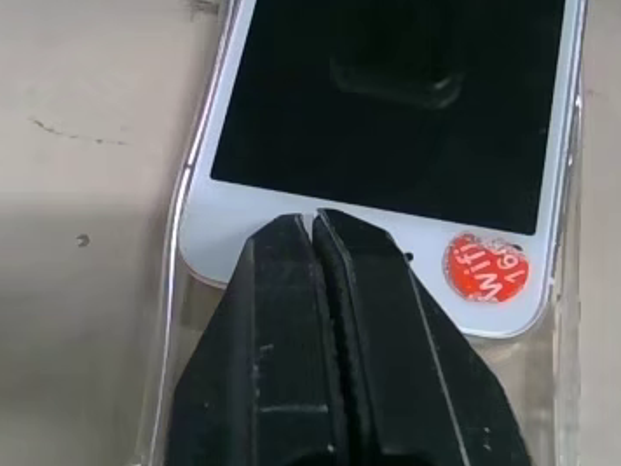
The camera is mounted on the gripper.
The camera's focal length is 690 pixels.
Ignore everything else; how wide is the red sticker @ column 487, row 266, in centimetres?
1.2 centimetres
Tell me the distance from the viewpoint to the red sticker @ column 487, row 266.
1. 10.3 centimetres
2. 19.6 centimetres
1. 10.3 centimetres
